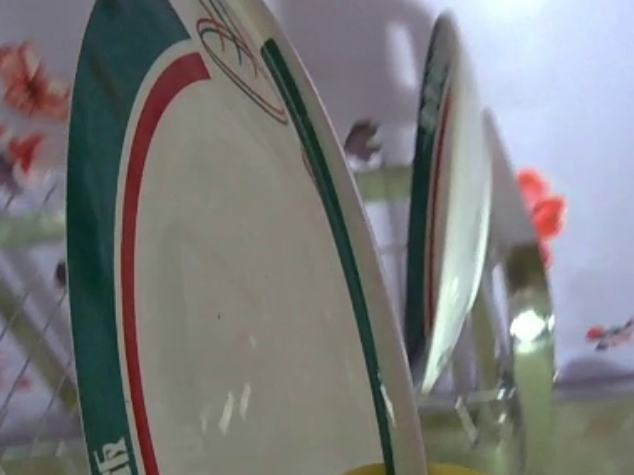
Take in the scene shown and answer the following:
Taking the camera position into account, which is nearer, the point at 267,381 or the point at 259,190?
the point at 259,190

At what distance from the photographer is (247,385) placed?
175 millimetres

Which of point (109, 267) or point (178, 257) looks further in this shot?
point (109, 267)

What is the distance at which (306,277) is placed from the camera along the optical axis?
14.0 centimetres

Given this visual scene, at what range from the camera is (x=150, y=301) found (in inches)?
7.98

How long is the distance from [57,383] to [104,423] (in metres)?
0.418

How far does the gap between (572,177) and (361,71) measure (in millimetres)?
217

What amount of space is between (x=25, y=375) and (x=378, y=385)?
790 millimetres

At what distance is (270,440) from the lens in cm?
17.1

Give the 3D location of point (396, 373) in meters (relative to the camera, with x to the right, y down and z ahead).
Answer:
(0.009, 0.016, 0.076)

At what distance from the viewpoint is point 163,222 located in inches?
7.34

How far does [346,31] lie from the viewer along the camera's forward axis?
0.522m

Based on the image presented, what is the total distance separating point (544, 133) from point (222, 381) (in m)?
0.454

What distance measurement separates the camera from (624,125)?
1.781ft

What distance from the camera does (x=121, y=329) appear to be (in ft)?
0.706

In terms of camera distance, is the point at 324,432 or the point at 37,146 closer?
the point at 324,432

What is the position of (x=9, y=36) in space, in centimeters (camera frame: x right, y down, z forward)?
(-24.2, -16.0, 55.2)

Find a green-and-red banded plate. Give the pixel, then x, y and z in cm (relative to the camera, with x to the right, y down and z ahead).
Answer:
(232,326), at (-2.2, 2.3, 17.4)
